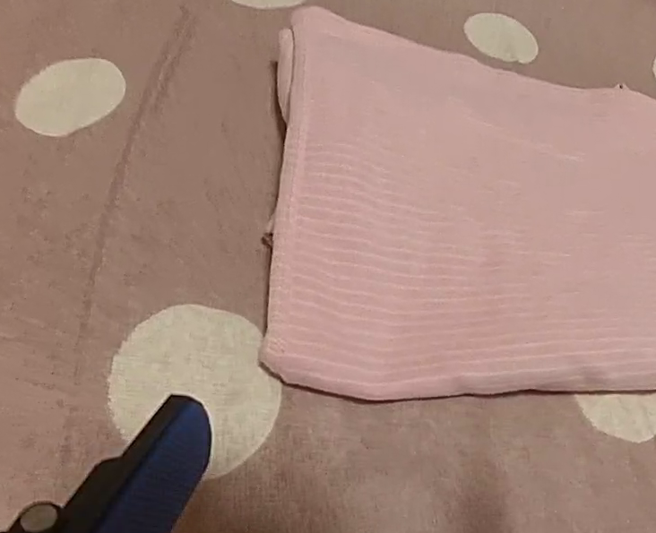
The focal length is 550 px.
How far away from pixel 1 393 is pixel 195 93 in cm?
19.7

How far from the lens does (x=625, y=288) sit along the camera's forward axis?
255 mm

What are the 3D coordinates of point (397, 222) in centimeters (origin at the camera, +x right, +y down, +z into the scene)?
(3.1, -1.9, 24.2)

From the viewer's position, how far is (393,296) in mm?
227

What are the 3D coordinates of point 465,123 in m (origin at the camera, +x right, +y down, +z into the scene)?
(0.077, -0.082, 0.299)

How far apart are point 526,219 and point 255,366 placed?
6.05 inches

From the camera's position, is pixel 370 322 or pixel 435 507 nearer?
pixel 435 507

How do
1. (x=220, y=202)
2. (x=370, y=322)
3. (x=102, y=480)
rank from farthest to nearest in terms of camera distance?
(x=220, y=202) > (x=370, y=322) > (x=102, y=480)

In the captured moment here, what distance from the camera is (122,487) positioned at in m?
0.09

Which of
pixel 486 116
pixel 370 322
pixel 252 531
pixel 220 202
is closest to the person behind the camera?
pixel 252 531

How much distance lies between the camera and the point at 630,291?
0.837 feet

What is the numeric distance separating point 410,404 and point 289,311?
6.0 centimetres

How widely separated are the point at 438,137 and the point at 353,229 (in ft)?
0.28

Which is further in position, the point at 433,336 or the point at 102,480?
the point at 433,336

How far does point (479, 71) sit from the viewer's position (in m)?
0.35

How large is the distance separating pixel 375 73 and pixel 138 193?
14.3 cm

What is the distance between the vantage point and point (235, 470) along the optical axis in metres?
0.18

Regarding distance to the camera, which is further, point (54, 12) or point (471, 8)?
point (471, 8)

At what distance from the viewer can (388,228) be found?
23.9 centimetres

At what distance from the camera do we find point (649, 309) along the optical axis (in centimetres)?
25.0

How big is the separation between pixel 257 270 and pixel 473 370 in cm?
10.1

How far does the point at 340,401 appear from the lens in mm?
208

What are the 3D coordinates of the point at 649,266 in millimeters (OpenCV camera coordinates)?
(178, 1, 269)
